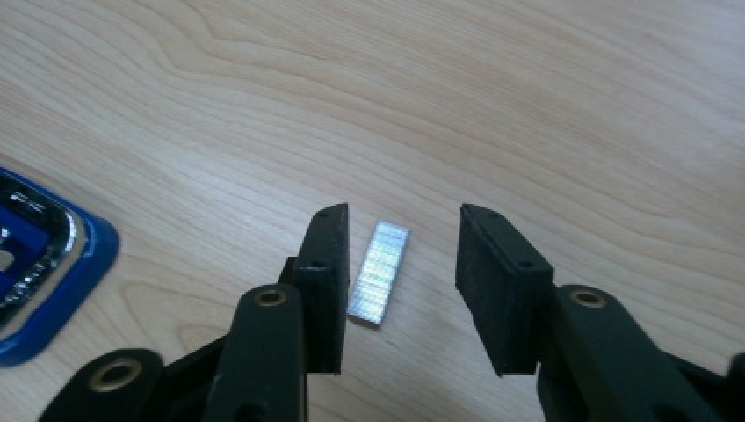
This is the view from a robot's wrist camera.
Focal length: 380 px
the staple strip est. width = 0.012 meters.
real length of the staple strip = 0.035 meters.
